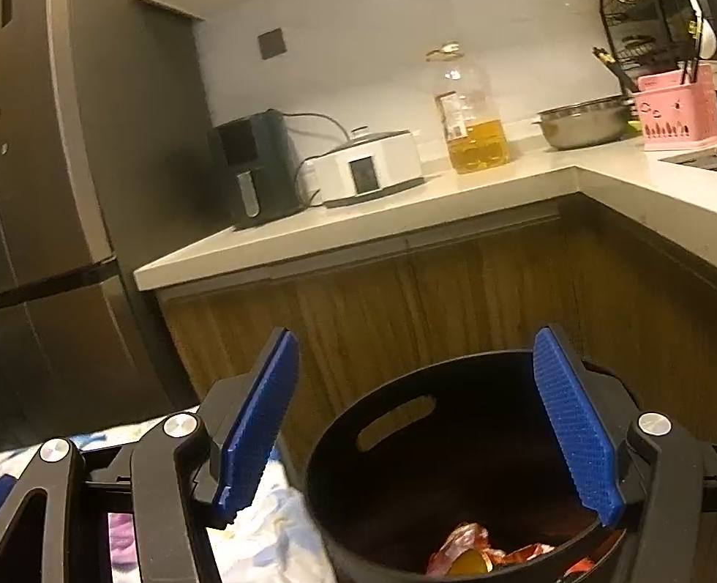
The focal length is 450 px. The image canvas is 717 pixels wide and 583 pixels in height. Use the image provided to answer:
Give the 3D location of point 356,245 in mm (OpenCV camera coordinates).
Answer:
(-4, -87, 858)

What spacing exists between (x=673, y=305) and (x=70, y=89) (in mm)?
1182

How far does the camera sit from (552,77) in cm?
113.9

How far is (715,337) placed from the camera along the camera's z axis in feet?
1.11

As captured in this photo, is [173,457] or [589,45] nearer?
[173,457]

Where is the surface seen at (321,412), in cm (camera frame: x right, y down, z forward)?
(-8.8, 27.8, 101.1)

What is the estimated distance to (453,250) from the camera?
0.82m

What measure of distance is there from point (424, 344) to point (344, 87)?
0.84m

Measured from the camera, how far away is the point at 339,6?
1203 mm

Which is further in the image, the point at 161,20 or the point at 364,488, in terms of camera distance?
the point at 161,20

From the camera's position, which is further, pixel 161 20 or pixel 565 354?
pixel 161 20

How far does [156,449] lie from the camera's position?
0.08 metres

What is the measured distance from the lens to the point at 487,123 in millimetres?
1035

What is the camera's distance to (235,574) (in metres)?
0.29

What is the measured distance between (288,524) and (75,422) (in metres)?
1.07

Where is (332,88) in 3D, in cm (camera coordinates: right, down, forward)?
(-9.1, -61.6, 129.0)

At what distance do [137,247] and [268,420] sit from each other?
1051 mm

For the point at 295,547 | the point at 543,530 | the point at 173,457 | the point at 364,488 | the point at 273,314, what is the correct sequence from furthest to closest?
the point at 273,314 → the point at 543,530 → the point at 364,488 → the point at 295,547 → the point at 173,457

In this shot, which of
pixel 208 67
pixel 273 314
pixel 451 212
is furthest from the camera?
pixel 208 67

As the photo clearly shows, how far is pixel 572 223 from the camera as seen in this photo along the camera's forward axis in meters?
0.76

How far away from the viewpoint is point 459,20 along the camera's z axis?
1.14 m

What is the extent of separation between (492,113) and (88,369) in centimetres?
121.1

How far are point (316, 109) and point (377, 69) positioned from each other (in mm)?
226
